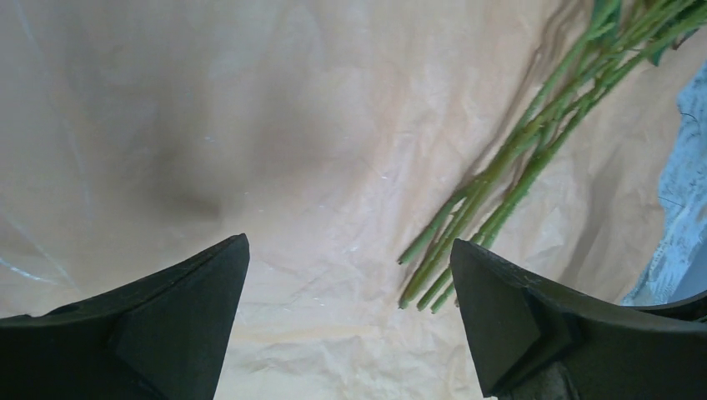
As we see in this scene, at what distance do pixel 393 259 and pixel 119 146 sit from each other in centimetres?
15.9

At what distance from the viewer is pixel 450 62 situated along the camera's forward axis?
7.54 inches

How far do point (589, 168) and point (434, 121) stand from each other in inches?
7.54

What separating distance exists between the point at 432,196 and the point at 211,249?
0.469 feet

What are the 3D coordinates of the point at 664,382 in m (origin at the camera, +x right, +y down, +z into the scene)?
(0.045, 0.026, 0.052)

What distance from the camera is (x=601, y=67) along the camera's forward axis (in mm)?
252

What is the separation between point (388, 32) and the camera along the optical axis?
16.4 centimetres

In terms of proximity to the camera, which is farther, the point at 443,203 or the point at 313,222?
the point at 443,203

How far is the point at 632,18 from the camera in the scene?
10.11 inches

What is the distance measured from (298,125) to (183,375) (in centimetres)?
10.5

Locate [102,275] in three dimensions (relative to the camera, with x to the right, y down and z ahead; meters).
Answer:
(-0.100, 0.028, 0.140)

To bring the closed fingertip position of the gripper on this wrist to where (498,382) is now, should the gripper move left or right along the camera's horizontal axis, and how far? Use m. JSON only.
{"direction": "right", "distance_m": 0.044}

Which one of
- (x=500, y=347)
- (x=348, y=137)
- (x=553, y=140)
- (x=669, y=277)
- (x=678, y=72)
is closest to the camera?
(x=500, y=347)

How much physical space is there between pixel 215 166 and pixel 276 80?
1.68 inches

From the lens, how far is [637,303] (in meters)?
0.557

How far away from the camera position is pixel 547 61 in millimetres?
235

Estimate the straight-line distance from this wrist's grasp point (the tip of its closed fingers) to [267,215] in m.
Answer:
0.046

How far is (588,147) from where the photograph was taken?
296 mm

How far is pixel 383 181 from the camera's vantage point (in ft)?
0.657

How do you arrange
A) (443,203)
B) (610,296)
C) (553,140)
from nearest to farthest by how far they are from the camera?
(443,203) < (553,140) < (610,296)

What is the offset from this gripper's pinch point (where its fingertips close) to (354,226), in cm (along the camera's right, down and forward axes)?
(0.2, -0.6, 5.2)

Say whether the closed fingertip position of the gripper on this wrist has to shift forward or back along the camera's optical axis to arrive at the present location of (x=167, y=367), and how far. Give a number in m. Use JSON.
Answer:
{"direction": "back", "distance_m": 0.062}

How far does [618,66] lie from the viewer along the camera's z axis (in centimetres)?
26.8

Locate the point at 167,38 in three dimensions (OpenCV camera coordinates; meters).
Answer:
(-0.063, -0.056, 0.119)

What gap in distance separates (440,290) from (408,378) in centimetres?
8.2

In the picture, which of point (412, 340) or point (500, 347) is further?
point (412, 340)

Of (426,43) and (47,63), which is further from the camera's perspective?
(426,43)
